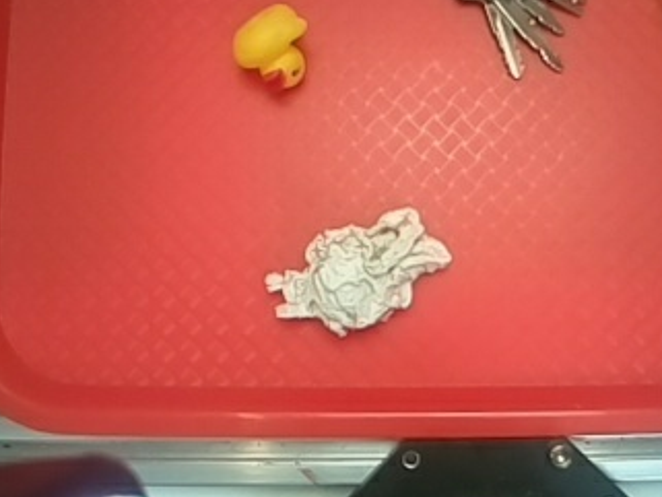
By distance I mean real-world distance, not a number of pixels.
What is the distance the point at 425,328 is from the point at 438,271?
2.4cm

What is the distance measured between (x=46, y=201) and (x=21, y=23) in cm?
7.8

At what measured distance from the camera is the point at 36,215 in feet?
0.97

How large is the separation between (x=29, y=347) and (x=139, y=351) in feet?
0.15

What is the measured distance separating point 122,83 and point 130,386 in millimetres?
125

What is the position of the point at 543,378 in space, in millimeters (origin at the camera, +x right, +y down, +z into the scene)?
(85, 53, 267)

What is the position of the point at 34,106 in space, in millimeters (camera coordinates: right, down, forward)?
(-125, -60, 300)

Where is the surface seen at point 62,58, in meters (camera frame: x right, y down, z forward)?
(-0.113, -0.080, 0.300)

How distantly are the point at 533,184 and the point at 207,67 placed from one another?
14.4 cm

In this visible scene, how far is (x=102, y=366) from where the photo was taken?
0.943 ft

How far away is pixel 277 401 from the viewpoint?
0.27 metres

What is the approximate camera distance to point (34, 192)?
29.7 centimetres

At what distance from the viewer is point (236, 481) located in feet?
0.92

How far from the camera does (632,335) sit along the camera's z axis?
265 millimetres

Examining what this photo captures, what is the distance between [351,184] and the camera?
0.923ft

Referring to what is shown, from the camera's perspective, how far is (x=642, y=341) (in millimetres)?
265

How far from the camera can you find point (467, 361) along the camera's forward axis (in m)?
0.27

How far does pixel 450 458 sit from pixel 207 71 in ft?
0.61
